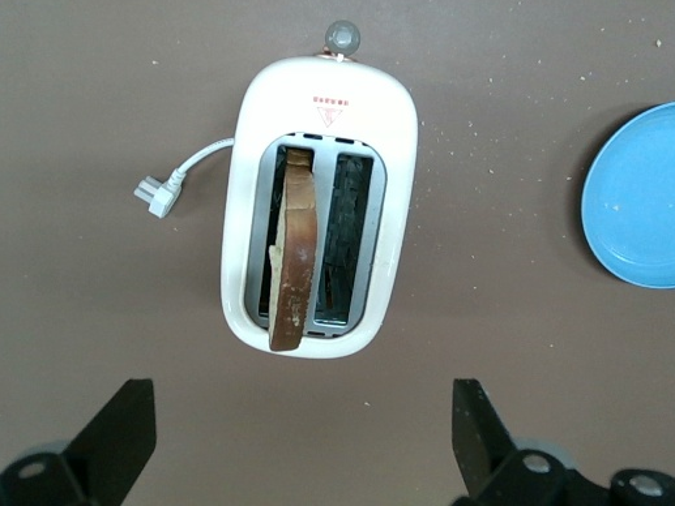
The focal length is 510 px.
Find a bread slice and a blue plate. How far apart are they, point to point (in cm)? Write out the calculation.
Bread slice: at (290, 254), depth ≈ 28.4 cm
Blue plate: at (667, 183), depth ≈ 52.7 cm
Difference across the image ≈ 37.6 cm
Depth difference = 52.7 - 28.4 = 24.3 cm
Total distance = √(difference across the image² + depth difference²) = √(37.6² + 24.3²) = 44.8 cm
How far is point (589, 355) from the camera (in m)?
0.58
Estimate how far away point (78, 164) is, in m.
0.50
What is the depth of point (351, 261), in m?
0.38
